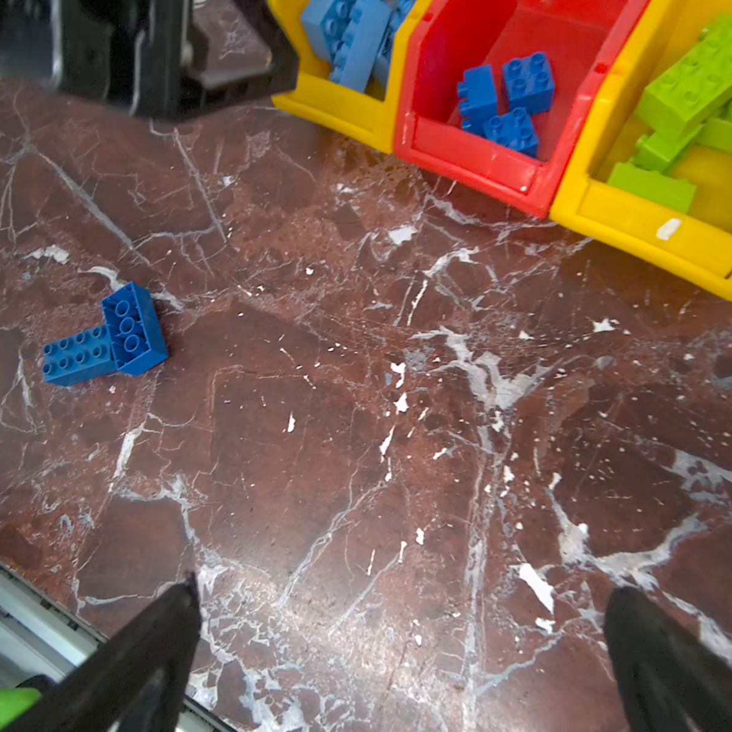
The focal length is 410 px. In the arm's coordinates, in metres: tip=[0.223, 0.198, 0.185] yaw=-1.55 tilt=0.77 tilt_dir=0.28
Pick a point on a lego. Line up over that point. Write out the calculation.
Lego: at (527, 77)
Going straight down, the gripper lands at: (459, 532)
Offset right in the picture ≈ 0.065 m
Offset up in the picture ≈ 0.296 m
Picture right, in the arm's axes = (cos(yaw), sin(yaw)) = (cos(-1.55), sin(-1.55)) = (0.021, -1.000)
Picture up, in the arm's axes = (-sin(yaw), cos(yaw)) = (1.000, 0.021)
Move = offset right × picture right + offset up × picture up = 0.065 × (0.021, -1.000) + 0.296 × (1.000, 0.021) = (0.297, -0.059) m
Goal = tip + move = (0.223, 0.198) + (0.297, -0.059) = (0.520, 0.139) m
Distance to move = √(0.297² + (-0.059)²) = 0.303 m
Lined up to begin with (within 0.02 m)? 0.303 ≥ 0.02, so no
